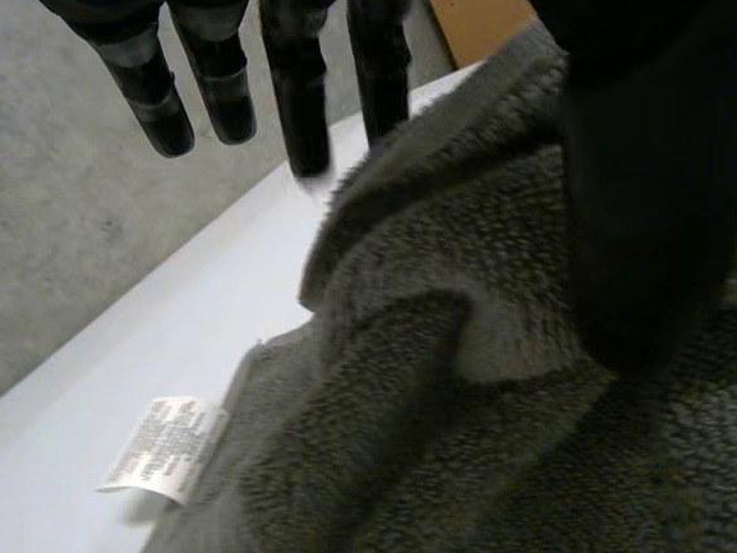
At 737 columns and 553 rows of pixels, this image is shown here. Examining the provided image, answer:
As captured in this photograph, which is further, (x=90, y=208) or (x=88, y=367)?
(x=90, y=208)

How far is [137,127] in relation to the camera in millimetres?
665

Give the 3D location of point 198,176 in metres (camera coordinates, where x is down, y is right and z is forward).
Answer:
(-0.142, -0.242, 0.724)

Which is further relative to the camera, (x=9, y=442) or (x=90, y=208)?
(x=90, y=208)

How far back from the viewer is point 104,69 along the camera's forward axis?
25.20 inches

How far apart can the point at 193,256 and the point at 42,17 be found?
1.056 feet

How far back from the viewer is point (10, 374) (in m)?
0.530

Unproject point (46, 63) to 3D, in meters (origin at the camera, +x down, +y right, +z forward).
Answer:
(-0.247, -0.372, 0.591)

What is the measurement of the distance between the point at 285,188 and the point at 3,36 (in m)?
0.346

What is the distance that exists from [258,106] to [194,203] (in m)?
0.212

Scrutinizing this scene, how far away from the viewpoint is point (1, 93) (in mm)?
555

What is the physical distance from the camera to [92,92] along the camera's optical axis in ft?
2.056

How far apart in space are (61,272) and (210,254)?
165 mm

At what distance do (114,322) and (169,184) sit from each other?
22.2 centimetres

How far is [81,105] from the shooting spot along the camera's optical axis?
24.20 inches

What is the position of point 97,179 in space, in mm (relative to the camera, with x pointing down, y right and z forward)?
(-118, -330, 620)

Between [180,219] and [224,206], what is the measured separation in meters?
0.074

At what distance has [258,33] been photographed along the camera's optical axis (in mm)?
829

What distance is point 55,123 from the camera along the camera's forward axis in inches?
23.31

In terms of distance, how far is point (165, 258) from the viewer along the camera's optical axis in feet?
2.200
